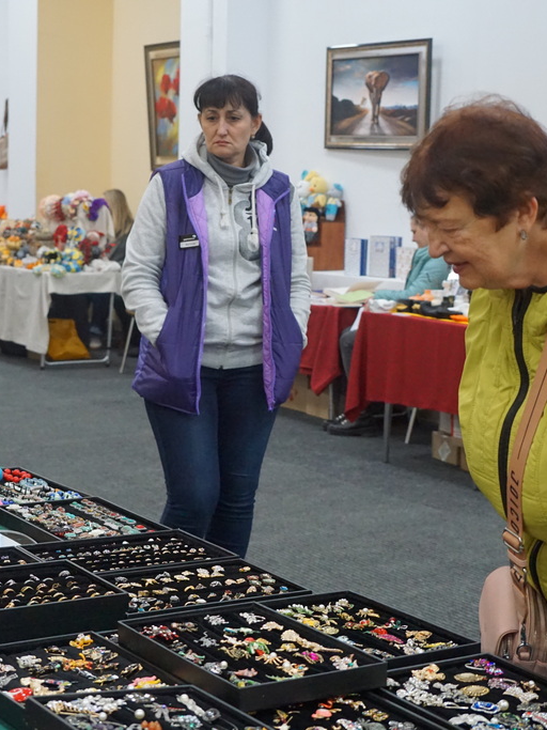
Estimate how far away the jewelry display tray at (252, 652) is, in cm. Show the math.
Opposite edges: (119, 626), (386, 679)
Real size: about 37.1 cm
Size in the image = sqrt((386 - 119)^2 + (679 - 626)^2) = 272 px
Focal length: about 1200 px
Depth = focal length * real size / size in the image = 1200 * 37.1 / 272 = 163.7 cm
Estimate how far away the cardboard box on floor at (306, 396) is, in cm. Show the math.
Opposite edges: (290, 394), (332, 414)
Real size: about 28.5 cm
Size in the image = sqrt((332 - 290)^2 + (414 - 394)^2) = 47 px
Depth = focal length * real size / size in the image = 1200 * 28.5 / 47 = 727.7 cm
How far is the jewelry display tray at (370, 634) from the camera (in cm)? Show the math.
Opposite edges: (263, 602), (478, 650)
Real size: about 35.3 cm
Size in the image = sqrt((478 - 263)^2 + (650 - 602)^2) = 220 px
Depth = focal length * real size / size in the image = 1200 * 35.3 / 220 = 192.5 cm
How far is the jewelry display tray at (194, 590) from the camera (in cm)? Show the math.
Opposite edges: (127, 612), (307, 589)
Real size: about 32.3 cm
Size in the image = sqrt((307 - 127)^2 + (612 - 589)^2) = 181 px
Depth = focal length * real size / size in the image = 1200 * 32.3 / 181 = 214.1 cm
